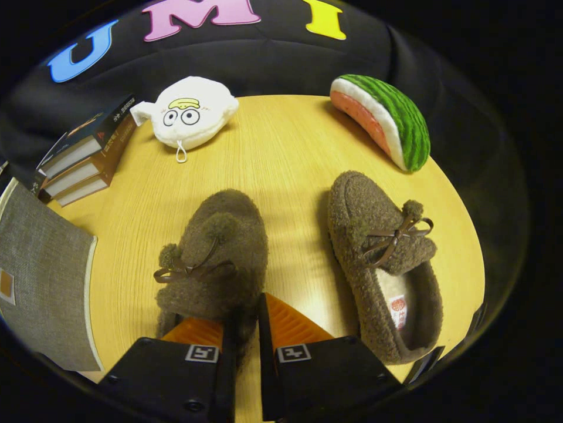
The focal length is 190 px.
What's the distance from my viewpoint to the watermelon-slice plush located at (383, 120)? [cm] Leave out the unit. 26
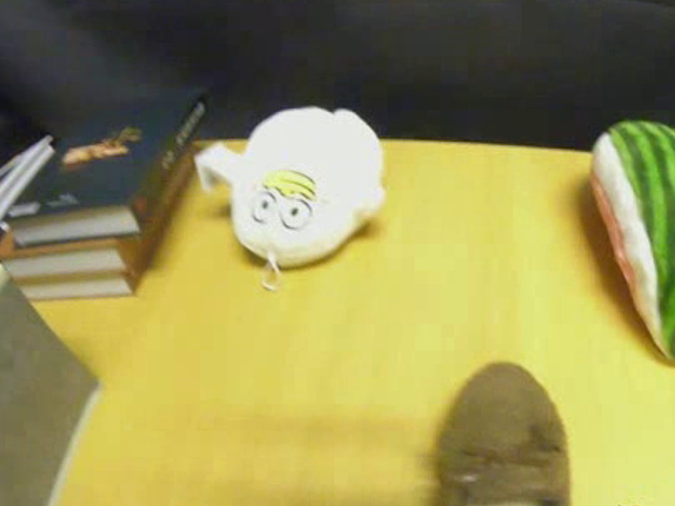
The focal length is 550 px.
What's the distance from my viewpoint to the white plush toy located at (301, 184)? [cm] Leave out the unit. 52
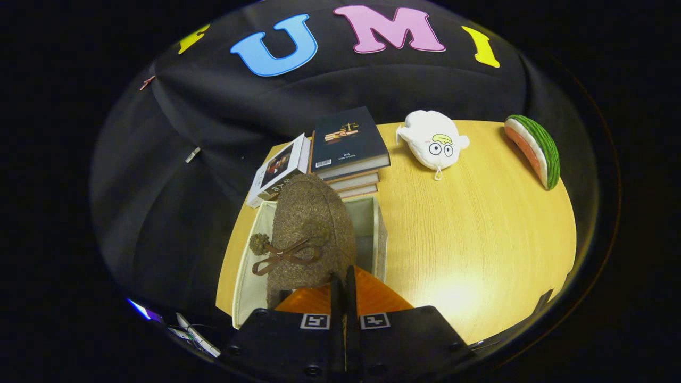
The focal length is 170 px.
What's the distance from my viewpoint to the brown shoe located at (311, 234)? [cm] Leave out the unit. 13
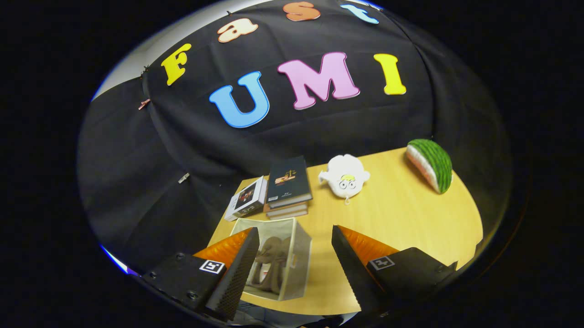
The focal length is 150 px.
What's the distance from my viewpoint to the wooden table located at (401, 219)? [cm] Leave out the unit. 38
